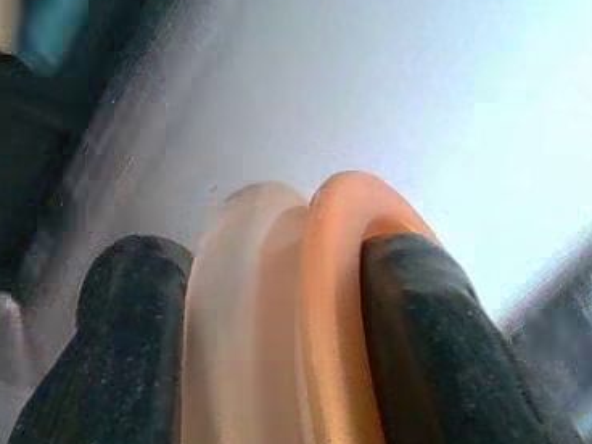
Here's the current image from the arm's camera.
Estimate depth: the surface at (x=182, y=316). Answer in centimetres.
7.9 cm
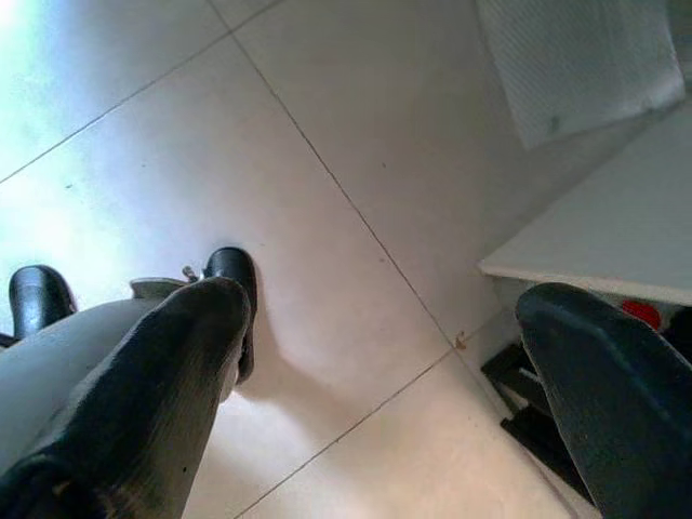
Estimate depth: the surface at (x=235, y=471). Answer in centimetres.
65.0 cm
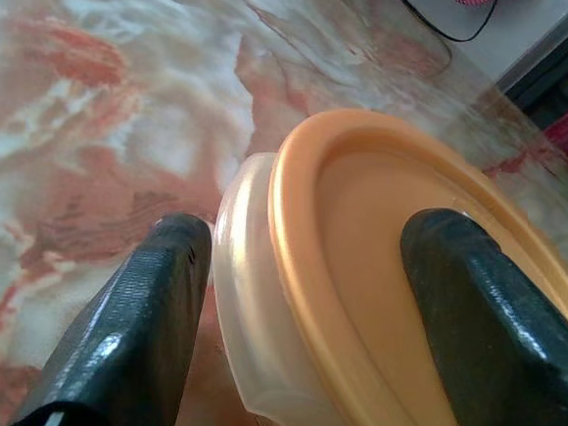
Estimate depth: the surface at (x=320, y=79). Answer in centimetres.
29.6 cm
